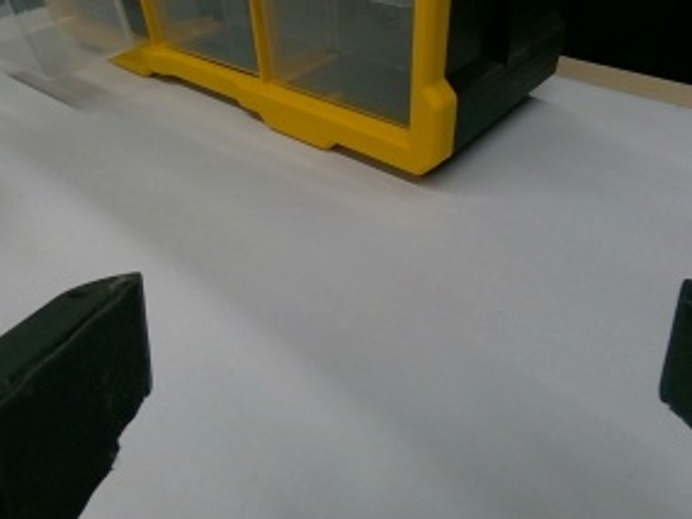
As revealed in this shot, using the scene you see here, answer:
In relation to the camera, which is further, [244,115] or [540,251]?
[244,115]

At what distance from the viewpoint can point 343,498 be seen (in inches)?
6.43

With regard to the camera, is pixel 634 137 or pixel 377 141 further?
pixel 634 137

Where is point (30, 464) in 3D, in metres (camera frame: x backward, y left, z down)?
(-0.063, 0.037, 0.024)

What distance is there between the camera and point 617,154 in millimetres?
308

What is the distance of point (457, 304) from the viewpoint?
22.3cm

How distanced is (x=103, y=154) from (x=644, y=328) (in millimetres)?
310

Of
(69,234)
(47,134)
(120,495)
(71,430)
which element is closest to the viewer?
(71,430)

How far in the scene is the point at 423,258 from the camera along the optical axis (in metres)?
0.245

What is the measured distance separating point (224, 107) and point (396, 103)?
14.4 centimetres

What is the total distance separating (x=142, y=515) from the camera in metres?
0.162

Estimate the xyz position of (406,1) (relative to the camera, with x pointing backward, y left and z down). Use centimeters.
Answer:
(-23.3, -2.7, -11.6)

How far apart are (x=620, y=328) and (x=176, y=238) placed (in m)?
0.204

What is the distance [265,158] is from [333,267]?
10.7 cm

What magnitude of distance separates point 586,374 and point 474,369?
1.61 inches

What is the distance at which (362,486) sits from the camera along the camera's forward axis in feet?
0.545

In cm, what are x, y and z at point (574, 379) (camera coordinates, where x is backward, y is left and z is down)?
(-19.3, -8.4, 4.4)

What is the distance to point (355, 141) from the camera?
11.73 inches

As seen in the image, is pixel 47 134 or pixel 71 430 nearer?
pixel 71 430

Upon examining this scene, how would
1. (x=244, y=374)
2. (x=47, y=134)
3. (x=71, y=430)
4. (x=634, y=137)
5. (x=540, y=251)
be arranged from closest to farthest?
(x=71, y=430), (x=244, y=374), (x=540, y=251), (x=634, y=137), (x=47, y=134)

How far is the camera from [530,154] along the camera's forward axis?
0.310 metres

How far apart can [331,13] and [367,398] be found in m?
0.201

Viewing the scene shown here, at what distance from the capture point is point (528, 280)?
232 millimetres
